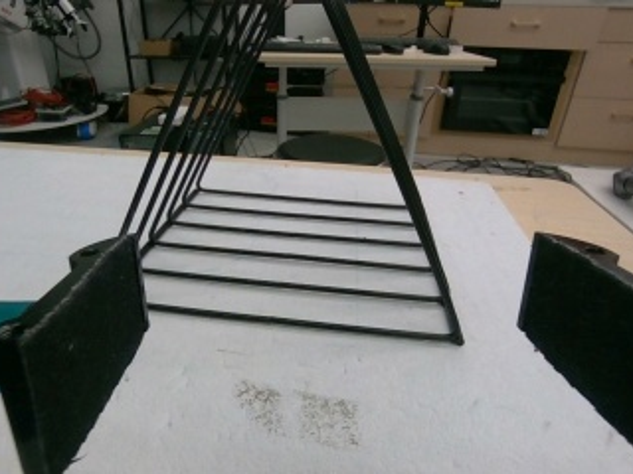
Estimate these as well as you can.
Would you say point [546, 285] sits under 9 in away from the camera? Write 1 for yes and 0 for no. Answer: 1
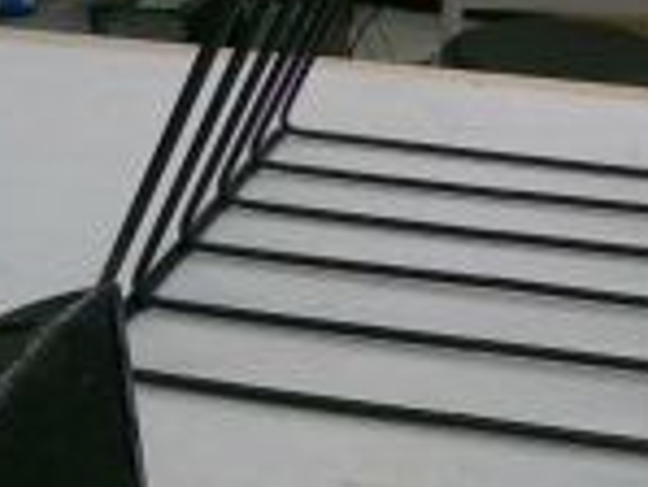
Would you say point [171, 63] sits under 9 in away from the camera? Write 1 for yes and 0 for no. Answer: 0
